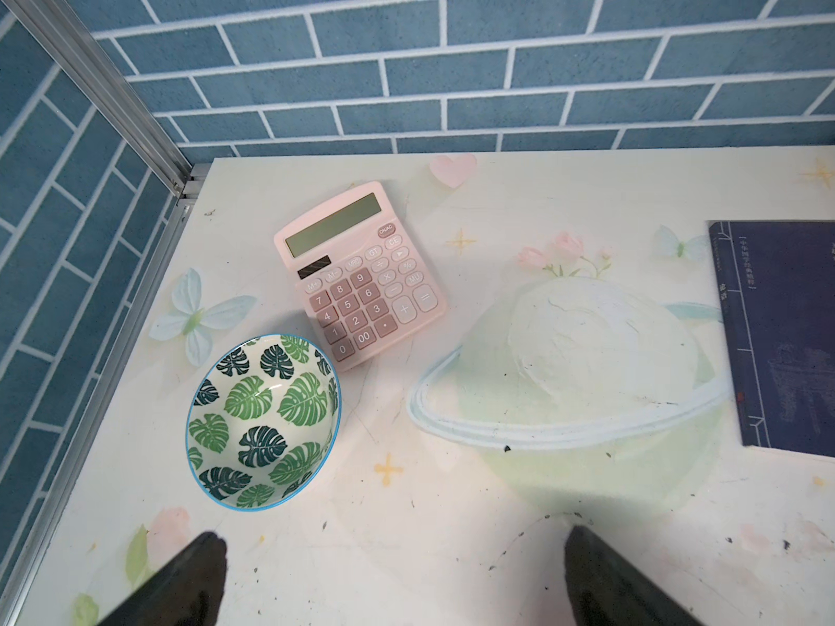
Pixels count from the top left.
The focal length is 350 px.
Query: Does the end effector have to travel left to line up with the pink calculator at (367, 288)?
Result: Yes
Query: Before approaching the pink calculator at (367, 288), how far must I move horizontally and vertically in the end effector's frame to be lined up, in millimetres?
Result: left by 24, down by 23
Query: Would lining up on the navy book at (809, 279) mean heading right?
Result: Yes
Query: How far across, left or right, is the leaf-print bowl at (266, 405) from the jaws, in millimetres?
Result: left by 111
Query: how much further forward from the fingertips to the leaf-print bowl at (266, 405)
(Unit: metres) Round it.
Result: 0.19
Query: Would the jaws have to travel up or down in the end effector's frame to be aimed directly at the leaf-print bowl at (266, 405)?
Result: down
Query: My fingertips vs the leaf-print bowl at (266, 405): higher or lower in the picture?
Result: Lower
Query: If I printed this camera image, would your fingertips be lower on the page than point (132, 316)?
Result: Yes
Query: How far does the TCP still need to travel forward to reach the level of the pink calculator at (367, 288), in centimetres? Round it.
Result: 25
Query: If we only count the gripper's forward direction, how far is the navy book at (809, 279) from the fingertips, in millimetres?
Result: 208
